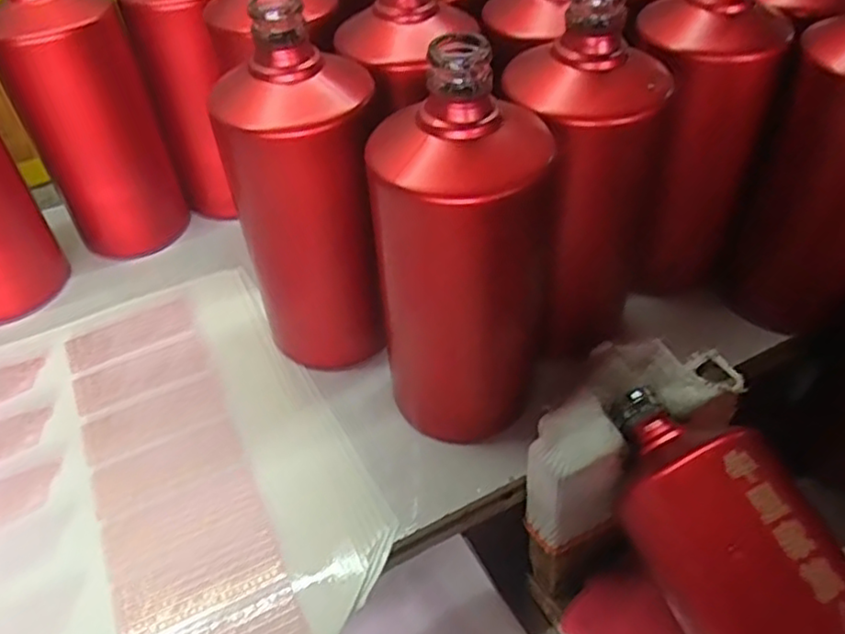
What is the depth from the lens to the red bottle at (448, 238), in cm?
33.1
